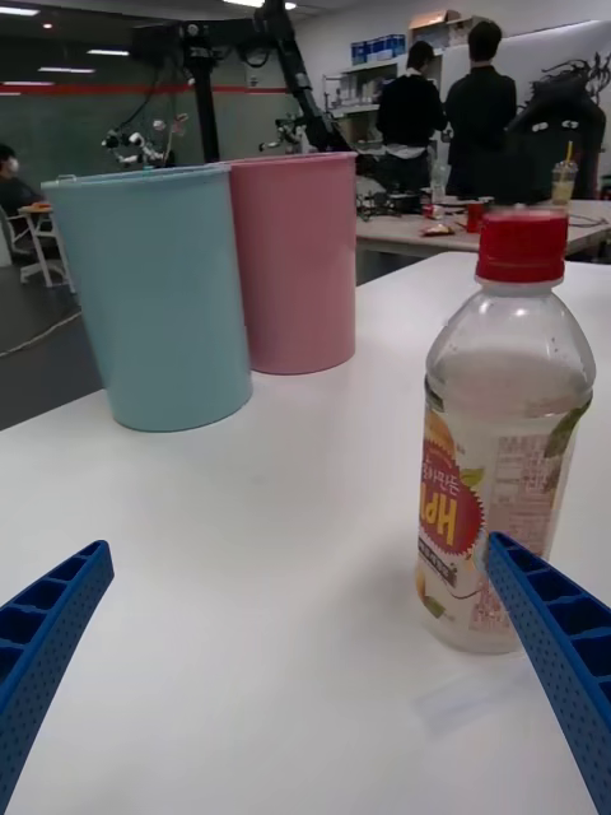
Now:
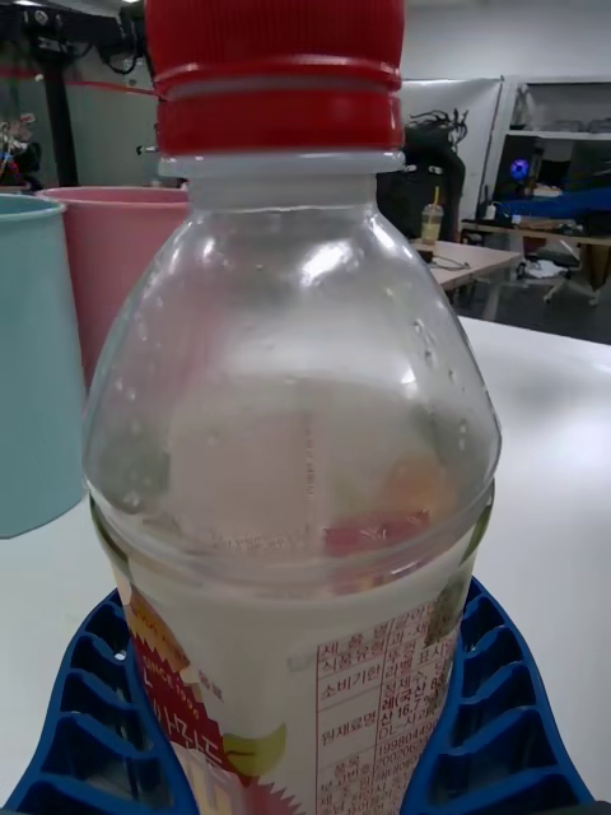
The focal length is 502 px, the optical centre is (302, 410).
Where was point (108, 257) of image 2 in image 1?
[261, 207]
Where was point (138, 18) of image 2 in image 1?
[268, 15]
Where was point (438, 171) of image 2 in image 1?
[574, 125]
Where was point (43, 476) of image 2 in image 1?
[216, 380]
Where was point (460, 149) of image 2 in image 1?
[601, 99]
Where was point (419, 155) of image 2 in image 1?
[551, 110]
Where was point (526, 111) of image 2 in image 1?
out of view
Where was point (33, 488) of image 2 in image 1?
[210, 388]
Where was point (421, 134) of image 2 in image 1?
[555, 86]
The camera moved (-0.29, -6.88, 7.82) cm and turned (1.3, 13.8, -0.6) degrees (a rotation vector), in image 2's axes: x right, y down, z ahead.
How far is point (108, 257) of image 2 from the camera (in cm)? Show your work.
Match in image 1: (261, 207)
Lens distortion: small
Corrected for the turn = (261, 207) rotated by (-1.3, -13.8, 0.6) degrees = (138, 209)
Disparity in y = 209 − 257 = -48 px
Pixels from centre = 209 − 410 = -201 px
Depth = (focal length × move down − pixels from centre × move ahead) / disparity = (502 × (-6.88) − (-201) × 7.82) / (-48) = (-3453.76 − (-1571.82)) / (-48) = -1881.94 / (-48) = 39.2 cm
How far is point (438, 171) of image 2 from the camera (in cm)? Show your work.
Match in image 1: (574, 125)
Lens distortion: small
Corrected for the turn = (574, 125) rotated by (-1.3, -13.8, 0.6) degrees = (434, 167)
Disparity in x = 434 − 438 = -4 px, too small to triangulate
Estimated depth ≈ 305.5 cm
